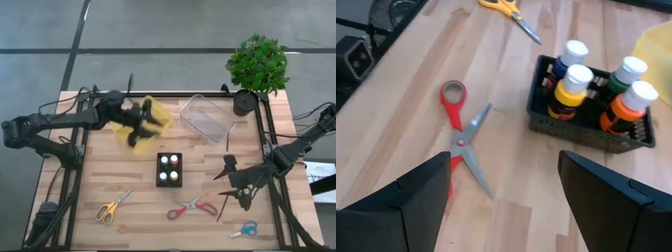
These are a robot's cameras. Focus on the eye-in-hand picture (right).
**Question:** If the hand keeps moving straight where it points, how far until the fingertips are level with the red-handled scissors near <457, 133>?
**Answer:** 7.1 in.

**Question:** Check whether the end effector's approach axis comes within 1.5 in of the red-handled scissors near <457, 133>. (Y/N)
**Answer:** N.

